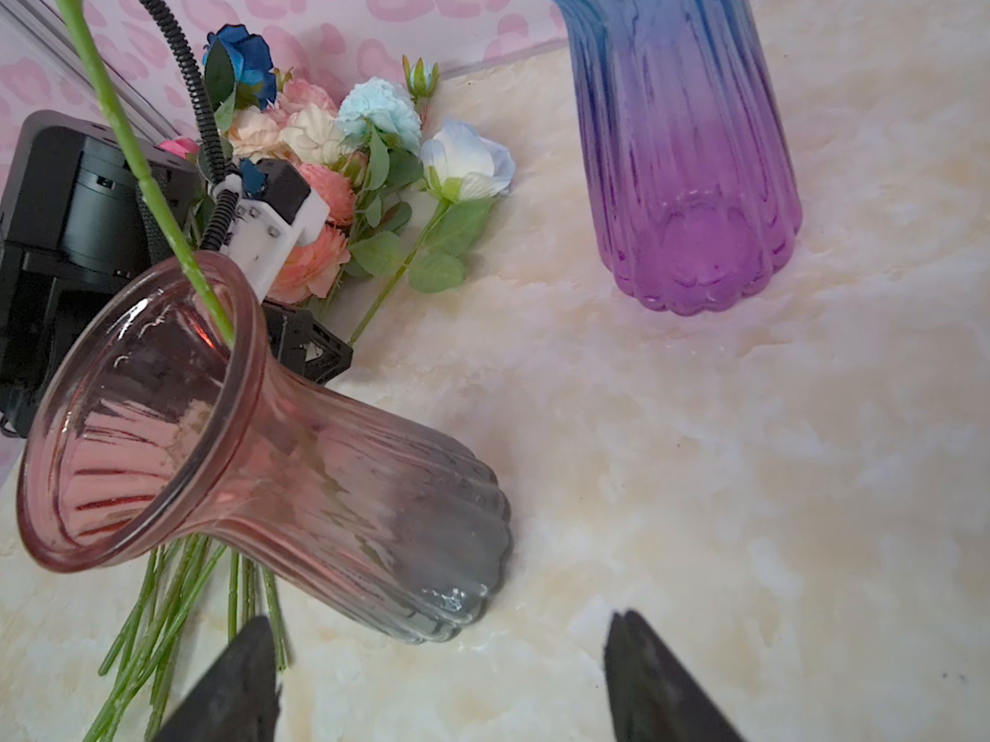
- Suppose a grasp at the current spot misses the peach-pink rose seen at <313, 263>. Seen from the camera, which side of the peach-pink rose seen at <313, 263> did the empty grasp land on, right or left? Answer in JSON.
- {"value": "right"}
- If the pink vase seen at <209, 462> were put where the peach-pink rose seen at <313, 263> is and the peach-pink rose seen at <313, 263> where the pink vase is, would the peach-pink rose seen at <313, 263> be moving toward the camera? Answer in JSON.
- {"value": "yes"}
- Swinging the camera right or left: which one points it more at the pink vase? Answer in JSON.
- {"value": "left"}
